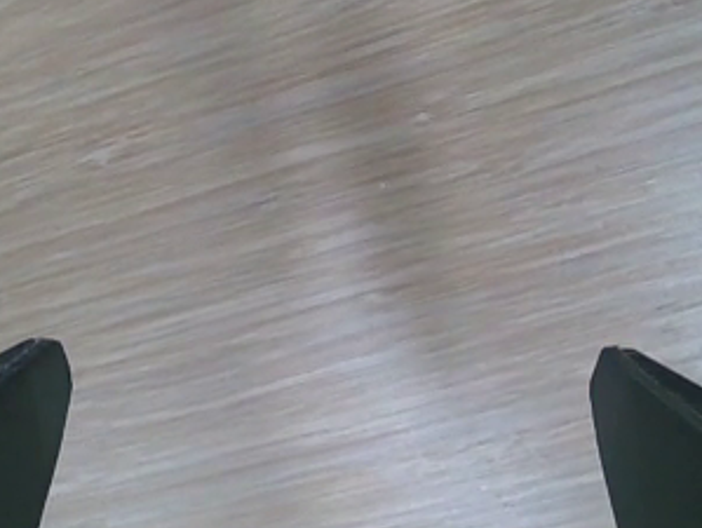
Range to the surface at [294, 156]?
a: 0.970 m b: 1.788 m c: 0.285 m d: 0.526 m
c
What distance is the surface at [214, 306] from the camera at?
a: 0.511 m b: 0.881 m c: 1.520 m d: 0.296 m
d
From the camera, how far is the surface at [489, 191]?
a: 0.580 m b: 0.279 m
b
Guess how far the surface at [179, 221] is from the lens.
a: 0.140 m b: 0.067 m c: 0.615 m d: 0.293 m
d
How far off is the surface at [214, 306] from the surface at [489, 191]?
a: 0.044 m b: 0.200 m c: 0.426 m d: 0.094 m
d
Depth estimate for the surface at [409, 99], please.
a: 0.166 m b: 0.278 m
b
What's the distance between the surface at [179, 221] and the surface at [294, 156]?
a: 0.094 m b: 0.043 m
b
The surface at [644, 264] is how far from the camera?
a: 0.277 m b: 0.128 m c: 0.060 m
a
